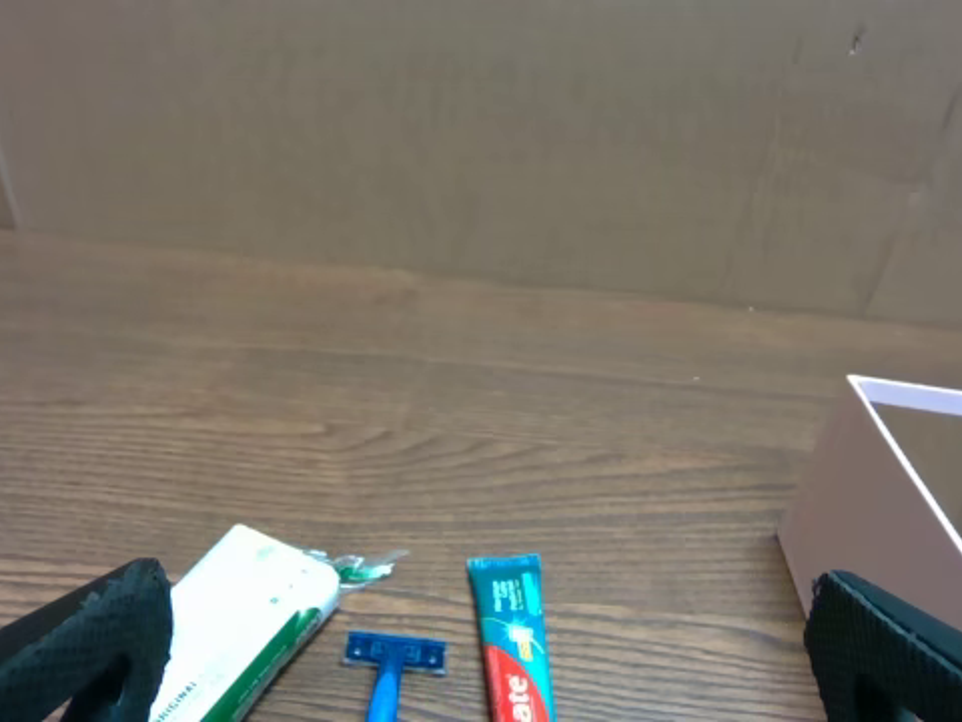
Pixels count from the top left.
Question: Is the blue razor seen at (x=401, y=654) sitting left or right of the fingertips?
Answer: I'm going with left.

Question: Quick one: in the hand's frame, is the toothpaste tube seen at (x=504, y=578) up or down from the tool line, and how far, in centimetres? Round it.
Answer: It's 15 centimetres down in the gripper's frame.

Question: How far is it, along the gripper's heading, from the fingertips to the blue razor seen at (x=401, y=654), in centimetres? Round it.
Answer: About 11 centimetres along the axis.

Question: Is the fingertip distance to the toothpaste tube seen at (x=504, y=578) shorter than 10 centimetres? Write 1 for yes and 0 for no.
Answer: 0

